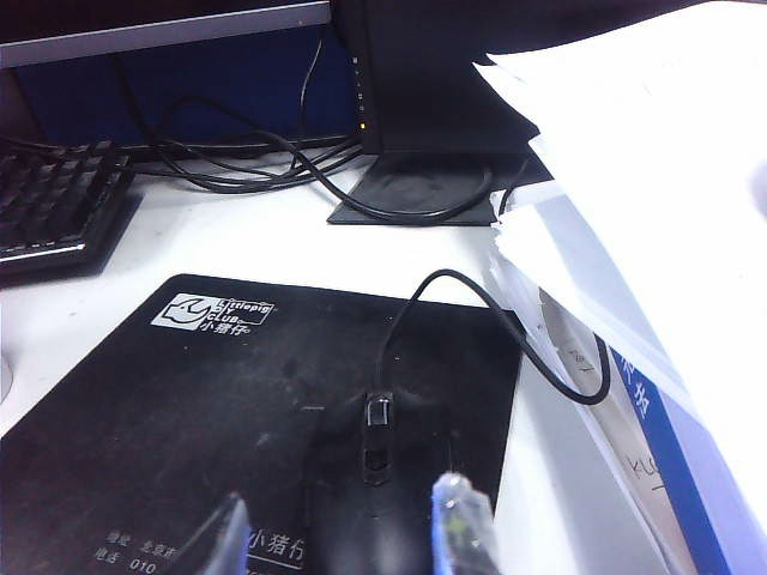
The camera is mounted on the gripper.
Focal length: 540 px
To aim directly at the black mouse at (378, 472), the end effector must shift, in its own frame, down.
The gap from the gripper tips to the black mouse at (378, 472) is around 12.4 cm.
